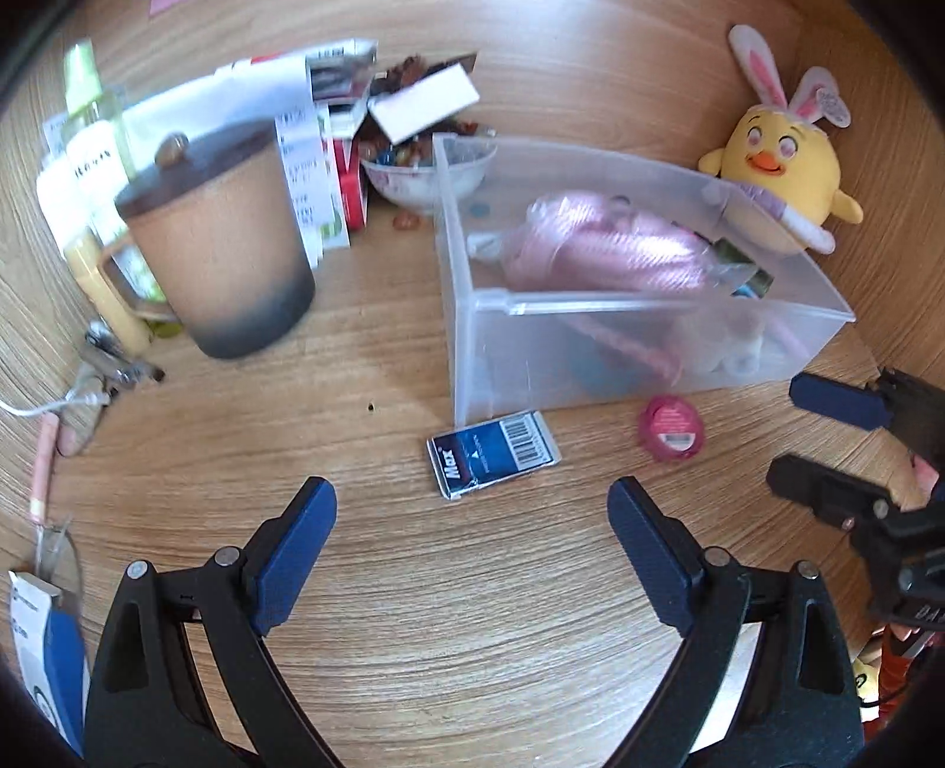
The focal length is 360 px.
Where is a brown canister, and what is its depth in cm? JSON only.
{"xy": [222, 237], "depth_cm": 12.1}
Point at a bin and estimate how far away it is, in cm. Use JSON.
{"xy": [645, 305], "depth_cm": 10.9}
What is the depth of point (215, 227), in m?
0.12
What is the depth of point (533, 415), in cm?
16.2
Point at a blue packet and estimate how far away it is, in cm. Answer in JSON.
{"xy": [494, 455], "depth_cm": 14.7}
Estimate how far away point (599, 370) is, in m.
0.14
